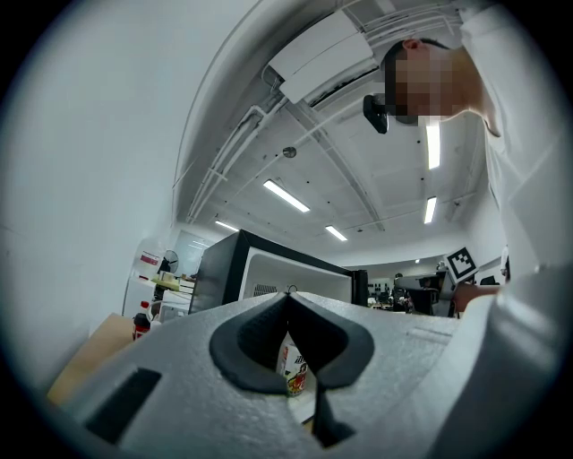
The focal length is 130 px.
[INFO] real distance pixel x=271, y=116 to pixel x=403, y=168: 282 cm
[INFO] depth order pixel x=227, y=266 vs pixel x=271, y=116 - farther: pixel x=271, y=116
[INFO] pixel x=403, y=168 depth from viewpoint: 223 cm
[INFO] more remote of pixel x=329, y=246 and pixel x=388, y=222: pixel x=329, y=246
[INFO] pixel x=330, y=104 depth (from camera): 120 cm
[INFO] pixel x=329, y=246 to pixel x=227, y=266 dist: 593 cm
[INFO] distance between pixel x=330, y=104 and pixel x=388, y=222: 443 cm
[INFO] measured depth of pixel x=364, y=262: 476 cm
